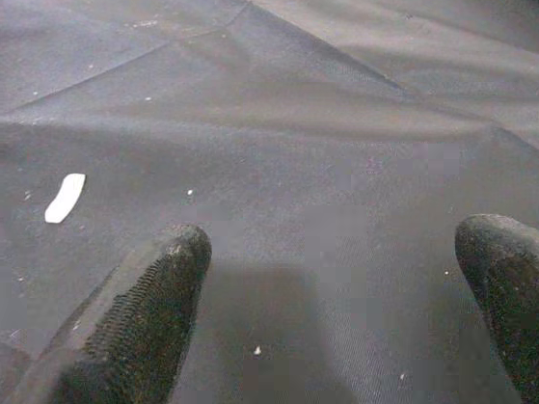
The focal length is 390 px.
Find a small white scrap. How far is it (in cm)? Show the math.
Pixel: (64, 199)
Opposite edges: (51, 222), (79, 174)
Apparent span = √((79 − 51)² + (222 − 174)²) = 56 px
Actual span ≈ 2.1 cm
Distance from the camera = focal length × actual span / apparent span = 390 × 2.1 / 56 = 14.6 cm
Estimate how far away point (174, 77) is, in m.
0.189
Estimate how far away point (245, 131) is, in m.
0.158
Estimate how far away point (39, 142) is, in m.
0.162
